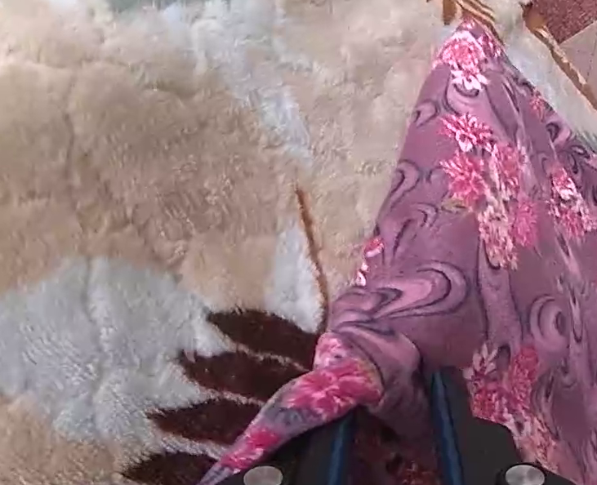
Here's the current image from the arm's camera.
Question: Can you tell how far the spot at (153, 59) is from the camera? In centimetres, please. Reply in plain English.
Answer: The depth of the spot at (153, 59) is 11.9 cm.

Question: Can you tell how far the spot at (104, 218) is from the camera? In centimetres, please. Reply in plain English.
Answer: The distance from the camera to the spot at (104, 218) is 10.4 cm.

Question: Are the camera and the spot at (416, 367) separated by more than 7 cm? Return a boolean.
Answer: true

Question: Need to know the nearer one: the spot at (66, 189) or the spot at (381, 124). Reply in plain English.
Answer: Measured from the camera, the closer of the spot at (66, 189) and the spot at (381, 124) is the spot at (66, 189).

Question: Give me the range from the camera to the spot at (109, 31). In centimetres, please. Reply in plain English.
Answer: The spot at (109, 31) has a depth from the camera of 11.3 cm.

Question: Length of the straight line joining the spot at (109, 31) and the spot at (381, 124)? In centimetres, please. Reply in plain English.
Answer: Going straight from the spot at (109, 31) to the spot at (381, 124) covers 10.5 cm.

